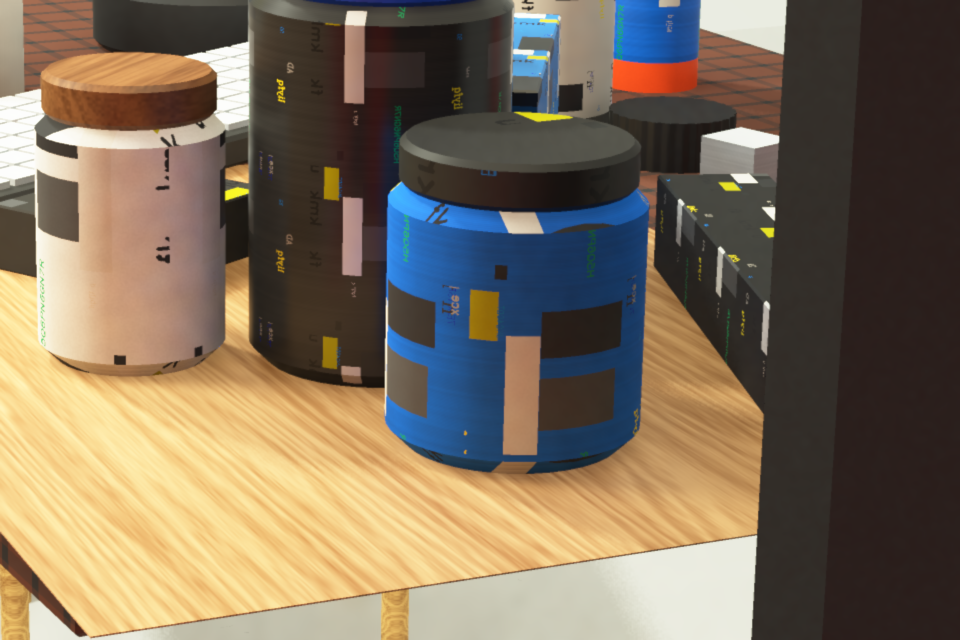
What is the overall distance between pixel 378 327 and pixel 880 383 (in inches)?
19.21

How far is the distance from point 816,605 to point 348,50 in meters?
0.474

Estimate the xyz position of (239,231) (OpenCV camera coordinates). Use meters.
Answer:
(-0.093, -0.034, 1.104)

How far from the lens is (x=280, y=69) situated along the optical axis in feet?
3.070

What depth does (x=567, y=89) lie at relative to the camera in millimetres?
1285

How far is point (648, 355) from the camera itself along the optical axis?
3.288 ft

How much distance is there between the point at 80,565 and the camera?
80.0cm

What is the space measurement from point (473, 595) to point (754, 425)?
2.373 m

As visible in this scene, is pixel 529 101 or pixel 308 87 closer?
pixel 308 87

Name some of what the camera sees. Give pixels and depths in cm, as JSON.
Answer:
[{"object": "cap", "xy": [671, 129], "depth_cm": 125.7}]

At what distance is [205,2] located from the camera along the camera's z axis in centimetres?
145.2

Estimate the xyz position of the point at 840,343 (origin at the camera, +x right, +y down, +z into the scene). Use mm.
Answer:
(58, 4, 463)

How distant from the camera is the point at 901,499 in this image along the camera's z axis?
478 millimetres

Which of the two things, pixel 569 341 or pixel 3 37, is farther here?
pixel 3 37

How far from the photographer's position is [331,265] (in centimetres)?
94.3

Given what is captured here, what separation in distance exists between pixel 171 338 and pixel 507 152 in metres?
0.156

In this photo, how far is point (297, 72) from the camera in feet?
3.054
